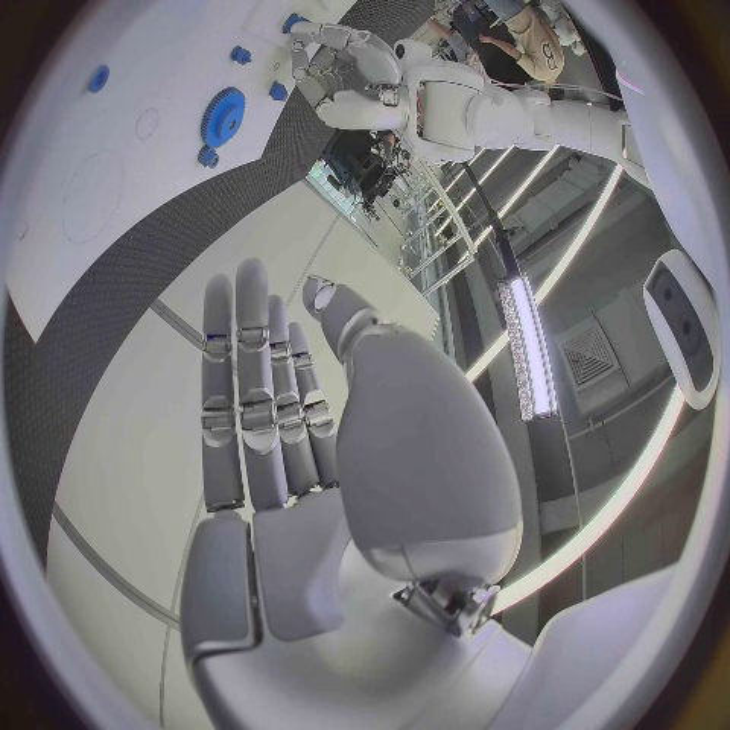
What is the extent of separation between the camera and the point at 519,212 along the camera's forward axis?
2583 mm

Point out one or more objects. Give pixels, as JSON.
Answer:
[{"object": "board", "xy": [85, 183]}]

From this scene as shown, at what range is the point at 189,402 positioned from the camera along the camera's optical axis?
2.928ft

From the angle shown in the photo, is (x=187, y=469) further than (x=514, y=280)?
Yes

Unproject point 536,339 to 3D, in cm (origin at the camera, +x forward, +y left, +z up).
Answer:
(47.0, -52.3, 6.1)

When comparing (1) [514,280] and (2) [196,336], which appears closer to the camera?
(1) [514,280]

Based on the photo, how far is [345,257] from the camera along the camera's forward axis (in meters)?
1.406

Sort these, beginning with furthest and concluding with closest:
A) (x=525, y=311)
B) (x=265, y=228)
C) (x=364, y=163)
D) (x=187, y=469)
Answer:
(x=364, y=163), (x=265, y=228), (x=187, y=469), (x=525, y=311)

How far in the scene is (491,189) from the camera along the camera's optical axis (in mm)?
2899

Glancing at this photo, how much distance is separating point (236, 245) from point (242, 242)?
0.136 ft

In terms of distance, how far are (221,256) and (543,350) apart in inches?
61.20

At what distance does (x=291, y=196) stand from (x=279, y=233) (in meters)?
0.247

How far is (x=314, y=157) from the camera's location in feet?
1.829

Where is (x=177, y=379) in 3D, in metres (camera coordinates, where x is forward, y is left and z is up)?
(0.856, 0.974, -0.060)

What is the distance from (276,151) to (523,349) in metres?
0.769

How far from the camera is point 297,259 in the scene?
125.3cm

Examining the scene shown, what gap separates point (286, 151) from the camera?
1.214 feet

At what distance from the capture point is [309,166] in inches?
23.20
